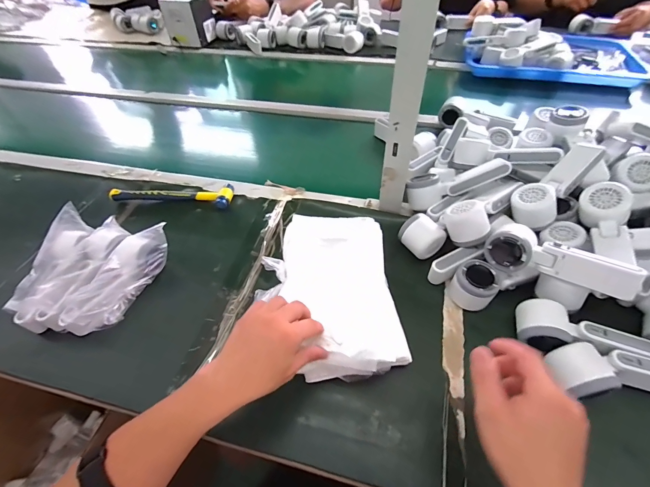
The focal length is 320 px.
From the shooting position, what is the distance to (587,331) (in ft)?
1.33

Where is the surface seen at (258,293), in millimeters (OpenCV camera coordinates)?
(-103, 77, 496)

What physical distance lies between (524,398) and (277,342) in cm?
22.8

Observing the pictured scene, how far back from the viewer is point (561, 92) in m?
0.95

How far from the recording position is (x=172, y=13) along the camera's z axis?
1138mm

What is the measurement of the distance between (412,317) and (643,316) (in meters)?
0.31

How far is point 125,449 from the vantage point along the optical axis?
0.980 feet

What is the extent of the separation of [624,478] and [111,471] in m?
0.57

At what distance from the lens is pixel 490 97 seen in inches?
39.72

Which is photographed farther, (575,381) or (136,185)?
(136,185)

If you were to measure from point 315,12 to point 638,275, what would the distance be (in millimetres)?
1266

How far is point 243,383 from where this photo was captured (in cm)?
32.6

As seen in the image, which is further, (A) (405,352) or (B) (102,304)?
(B) (102,304)

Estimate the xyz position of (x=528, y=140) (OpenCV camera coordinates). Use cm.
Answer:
(37.5, -18.9, 59.5)

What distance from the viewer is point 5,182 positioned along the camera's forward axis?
2.373 ft

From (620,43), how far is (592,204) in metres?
0.96

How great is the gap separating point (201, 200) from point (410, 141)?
0.41 meters

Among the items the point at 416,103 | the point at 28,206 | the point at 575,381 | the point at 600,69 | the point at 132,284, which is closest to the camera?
the point at 575,381

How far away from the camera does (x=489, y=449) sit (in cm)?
27.0

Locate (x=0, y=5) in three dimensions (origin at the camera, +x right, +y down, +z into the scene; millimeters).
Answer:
(-1450, -1065, 1446)

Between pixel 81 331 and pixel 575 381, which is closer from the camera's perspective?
pixel 575 381

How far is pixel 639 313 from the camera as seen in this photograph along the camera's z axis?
457 mm

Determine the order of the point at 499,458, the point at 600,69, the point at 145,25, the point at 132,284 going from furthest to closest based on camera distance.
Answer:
the point at 145,25 → the point at 600,69 → the point at 132,284 → the point at 499,458
